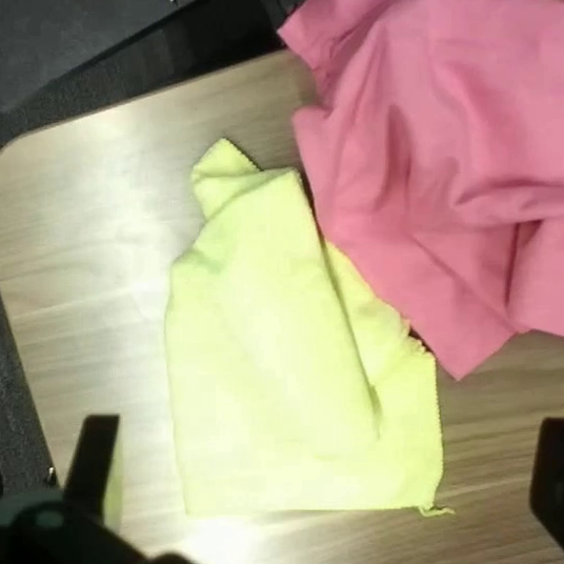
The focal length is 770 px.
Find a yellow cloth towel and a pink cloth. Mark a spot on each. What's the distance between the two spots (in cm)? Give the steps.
Yellow cloth towel: at (301, 370), depth ≈ 42.6 cm
Pink cloth: at (535, 134), depth ≈ 40.4 cm
Difference across the image ≈ 17.3 cm
Depth difference = 42.6 - 40.4 = 2.2 cm
Straight-line distance = √(difference across the image² + depth difference²) = √(17.3² + 2.2²) = 17.4 cm
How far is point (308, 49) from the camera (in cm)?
43.4
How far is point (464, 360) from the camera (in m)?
0.453
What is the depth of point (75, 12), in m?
0.412
